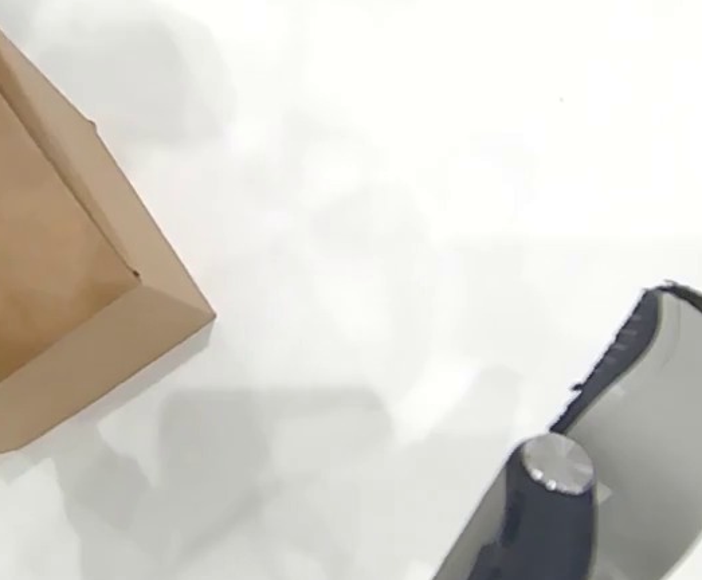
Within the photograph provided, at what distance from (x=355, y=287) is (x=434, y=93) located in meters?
0.068

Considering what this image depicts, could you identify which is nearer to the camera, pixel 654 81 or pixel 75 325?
pixel 75 325

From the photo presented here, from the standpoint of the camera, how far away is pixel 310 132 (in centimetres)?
21.1

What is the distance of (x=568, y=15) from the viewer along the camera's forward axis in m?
0.216

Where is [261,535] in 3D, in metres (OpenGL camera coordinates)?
(-0.029, -0.075, -0.197)

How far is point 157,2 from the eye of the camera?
21.6 centimetres

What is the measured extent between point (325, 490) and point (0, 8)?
205 millimetres

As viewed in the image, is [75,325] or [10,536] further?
[10,536]

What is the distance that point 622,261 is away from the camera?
0.208 meters

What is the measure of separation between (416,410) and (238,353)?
5.7 cm

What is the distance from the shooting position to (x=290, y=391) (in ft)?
0.662

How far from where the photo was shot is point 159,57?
0.701 ft

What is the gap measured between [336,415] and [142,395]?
0.062m

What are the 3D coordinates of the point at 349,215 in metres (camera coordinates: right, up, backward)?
(-0.003, 0.023, -0.208)

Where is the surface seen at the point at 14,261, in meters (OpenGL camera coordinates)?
(-0.063, 0.005, -0.110)

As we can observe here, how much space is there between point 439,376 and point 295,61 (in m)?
0.112

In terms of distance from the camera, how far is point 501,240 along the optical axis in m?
0.208

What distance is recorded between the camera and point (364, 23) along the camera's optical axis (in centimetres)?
21.6

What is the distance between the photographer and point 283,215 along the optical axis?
8.19 inches

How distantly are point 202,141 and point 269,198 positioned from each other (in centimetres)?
3.0
